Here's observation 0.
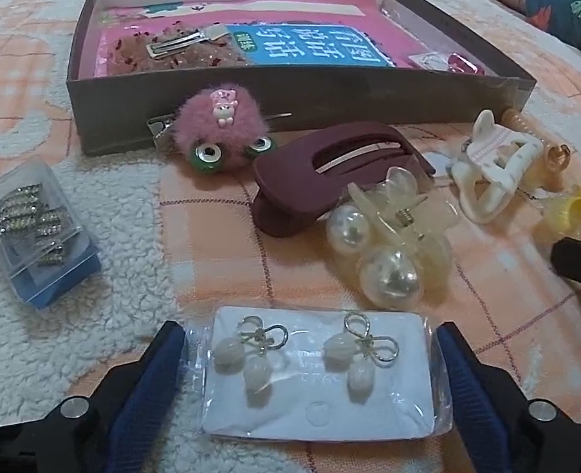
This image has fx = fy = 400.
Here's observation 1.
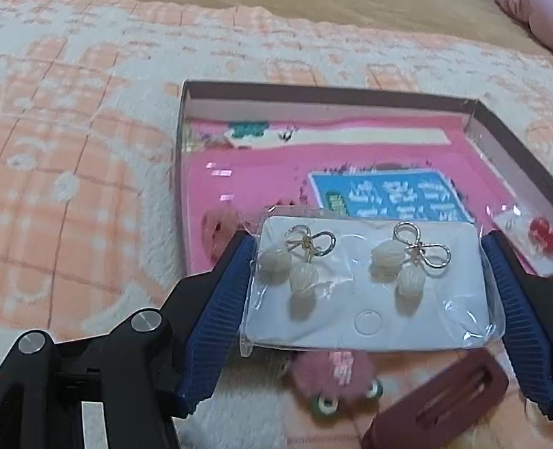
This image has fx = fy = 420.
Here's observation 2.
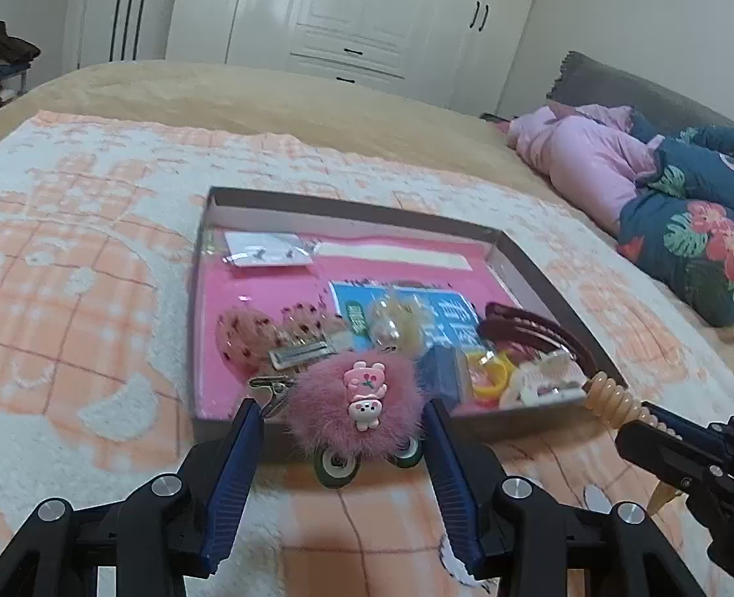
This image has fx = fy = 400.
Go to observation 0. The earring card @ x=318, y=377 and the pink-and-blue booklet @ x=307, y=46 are 24.3 cm apart.
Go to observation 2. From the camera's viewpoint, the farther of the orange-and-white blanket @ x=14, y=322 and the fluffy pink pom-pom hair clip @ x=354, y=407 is the orange-and-white blanket.
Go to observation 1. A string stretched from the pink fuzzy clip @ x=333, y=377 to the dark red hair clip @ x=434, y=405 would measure 5.3 cm.
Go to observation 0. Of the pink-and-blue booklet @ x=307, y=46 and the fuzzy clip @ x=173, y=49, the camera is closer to the fuzzy clip.
